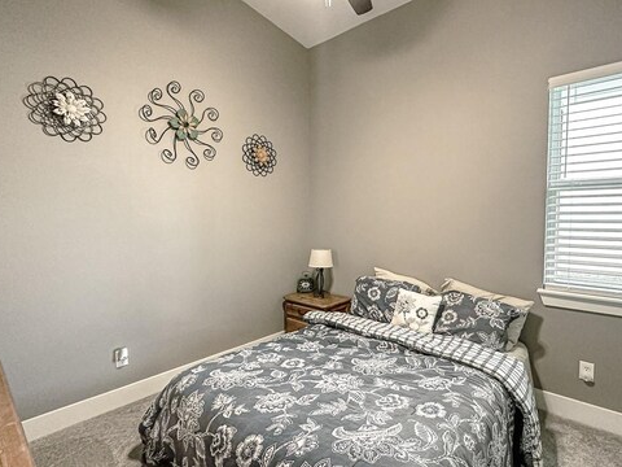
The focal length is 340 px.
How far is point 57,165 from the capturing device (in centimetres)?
222

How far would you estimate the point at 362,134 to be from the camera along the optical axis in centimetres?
320

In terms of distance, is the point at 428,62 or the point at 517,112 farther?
the point at 428,62

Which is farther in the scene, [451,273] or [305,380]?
[451,273]

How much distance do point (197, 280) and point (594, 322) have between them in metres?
2.84

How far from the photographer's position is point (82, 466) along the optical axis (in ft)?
6.29

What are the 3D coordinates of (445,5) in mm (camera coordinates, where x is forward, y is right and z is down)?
(2599, 1053, -1772)

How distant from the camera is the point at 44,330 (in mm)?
2216

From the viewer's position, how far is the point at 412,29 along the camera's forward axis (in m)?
2.80

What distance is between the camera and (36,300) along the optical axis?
2.18 m

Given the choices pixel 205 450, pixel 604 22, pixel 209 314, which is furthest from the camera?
pixel 209 314

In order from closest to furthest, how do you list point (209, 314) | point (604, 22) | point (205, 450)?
point (205, 450)
point (604, 22)
point (209, 314)

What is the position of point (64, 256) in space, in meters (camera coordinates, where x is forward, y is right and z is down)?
(2.27, -1.54, 0.14)

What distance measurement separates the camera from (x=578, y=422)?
6.79 ft

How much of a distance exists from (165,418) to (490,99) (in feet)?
9.27

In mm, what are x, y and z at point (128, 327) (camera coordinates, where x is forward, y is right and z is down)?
(2548, -1289, 672)

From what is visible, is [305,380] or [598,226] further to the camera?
[598,226]

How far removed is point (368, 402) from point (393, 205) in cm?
189

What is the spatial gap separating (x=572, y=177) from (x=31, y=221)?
3.33 meters

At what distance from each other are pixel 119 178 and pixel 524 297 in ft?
9.59

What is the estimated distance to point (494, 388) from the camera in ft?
5.24

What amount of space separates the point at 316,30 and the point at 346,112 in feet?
2.80

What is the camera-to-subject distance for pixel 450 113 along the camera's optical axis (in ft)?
8.54
